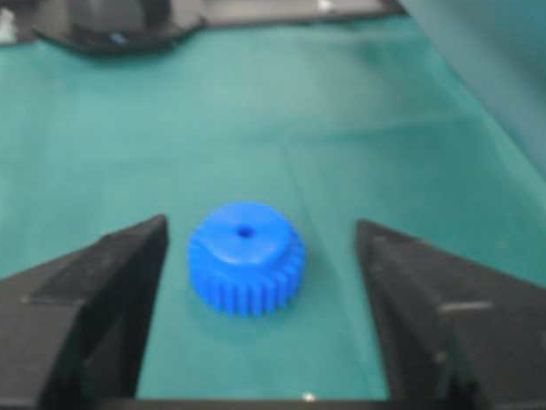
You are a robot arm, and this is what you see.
the surface at (x=254, y=25) distance to camera ... 0.721 meters
distance from camera to the surface at (x=210, y=179) ... 0.496 meters
camera-nearest of the surface at (x=339, y=80) and the surface at (x=102, y=277) ... The surface at (x=102, y=277)
d(the surface at (x=254, y=25), the surface at (x=210, y=179)) ... 0.306 meters
the surface at (x=390, y=83) camera depth ... 0.626 meters
depth of the surface at (x=308, y=68) ... 0.647 meters
the surface at (x=49, y=216) depth ... 0.455 meters
